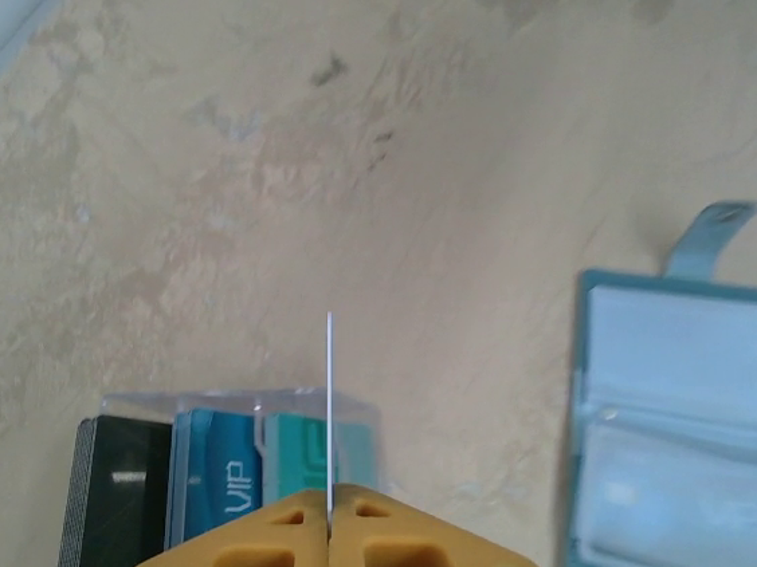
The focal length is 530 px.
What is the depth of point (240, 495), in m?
0.221
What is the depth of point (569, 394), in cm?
26.0
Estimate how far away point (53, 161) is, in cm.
37.7
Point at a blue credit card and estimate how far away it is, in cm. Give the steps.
Location: (215, 463)
Opposite edges: (169, 477), (261, 482)
Size in pixels = √((261 - 169)² + (482 - 477)²) = 92 px
Real size ≈ 4.0 cm
Distance from the camera = focal length · real size / size in pixels = 530 · 4.0 / 92 = 23.0 cm
